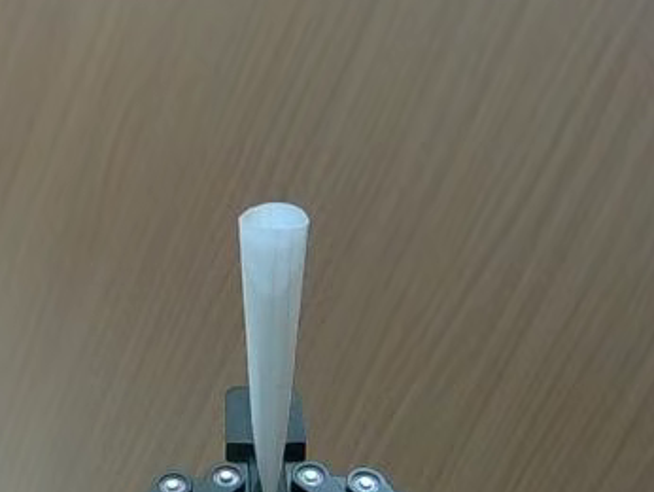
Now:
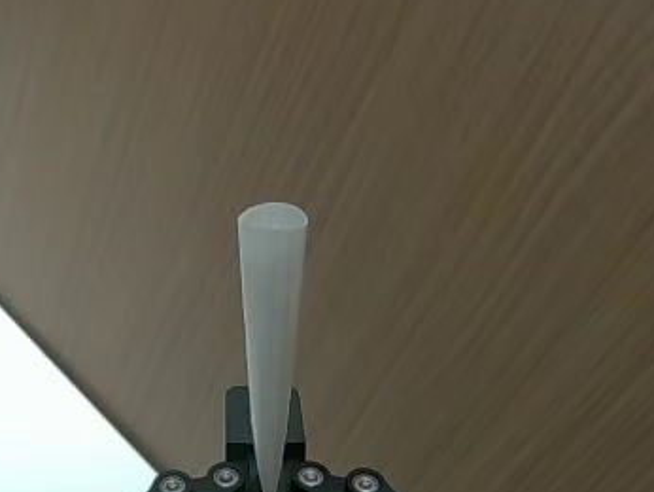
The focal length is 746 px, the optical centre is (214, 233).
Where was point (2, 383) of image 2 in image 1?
out of view
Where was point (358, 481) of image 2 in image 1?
on the gripper
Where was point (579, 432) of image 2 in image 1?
out of view
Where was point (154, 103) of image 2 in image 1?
[35, 379]
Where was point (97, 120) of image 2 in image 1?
out of view
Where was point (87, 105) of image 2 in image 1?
out of view
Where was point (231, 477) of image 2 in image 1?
on the gripper
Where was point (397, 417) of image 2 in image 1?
out of view
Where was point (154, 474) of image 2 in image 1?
out of view
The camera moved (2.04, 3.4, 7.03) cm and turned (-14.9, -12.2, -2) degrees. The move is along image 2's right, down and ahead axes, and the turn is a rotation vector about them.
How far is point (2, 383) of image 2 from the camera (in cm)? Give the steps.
In image 1: out of view, so can't triangulate
Estimated depth ≈ 45.7 cm
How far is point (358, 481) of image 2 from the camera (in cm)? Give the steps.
In image 1: it moves with the camera, so can't triangulate
Estimated depth ≈ 14.2 cm
